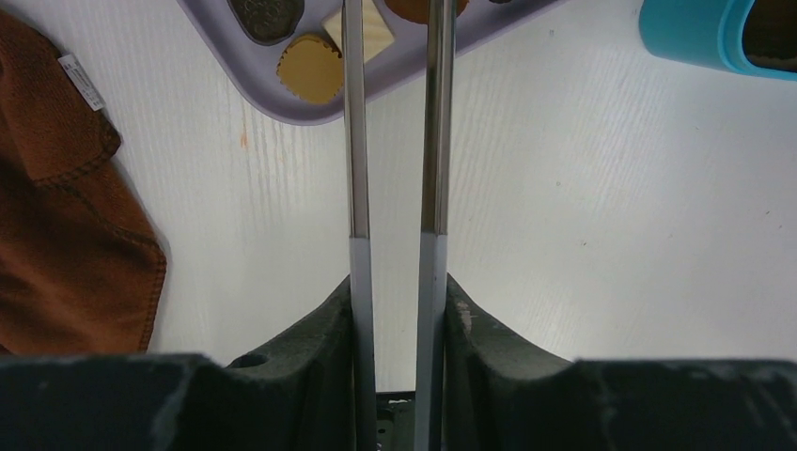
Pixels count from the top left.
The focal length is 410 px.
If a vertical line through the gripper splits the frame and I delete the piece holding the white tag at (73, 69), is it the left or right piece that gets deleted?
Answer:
left
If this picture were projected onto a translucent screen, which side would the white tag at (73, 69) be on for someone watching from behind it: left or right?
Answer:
right
